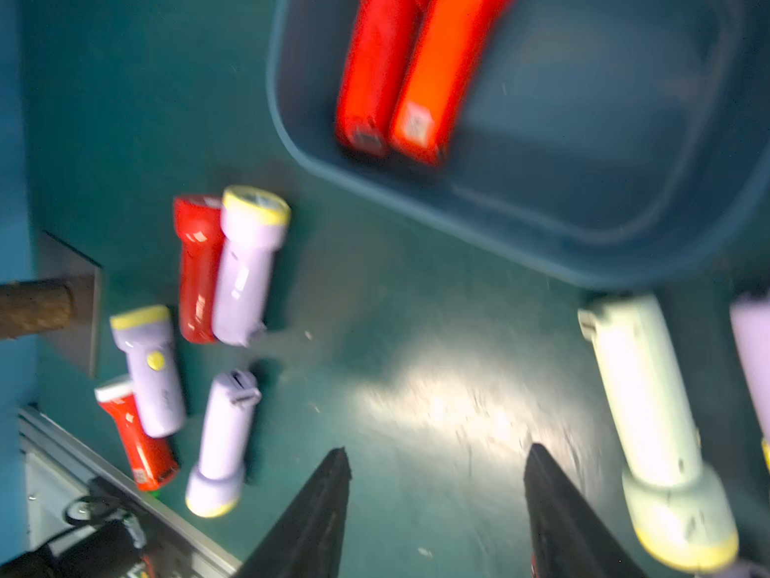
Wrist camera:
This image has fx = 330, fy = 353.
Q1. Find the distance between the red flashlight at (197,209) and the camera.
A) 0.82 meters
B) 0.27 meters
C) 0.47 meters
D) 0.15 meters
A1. B

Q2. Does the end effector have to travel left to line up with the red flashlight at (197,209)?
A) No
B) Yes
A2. B

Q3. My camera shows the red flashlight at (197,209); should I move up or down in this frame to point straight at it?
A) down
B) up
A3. B

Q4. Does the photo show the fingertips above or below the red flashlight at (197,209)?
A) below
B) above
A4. A

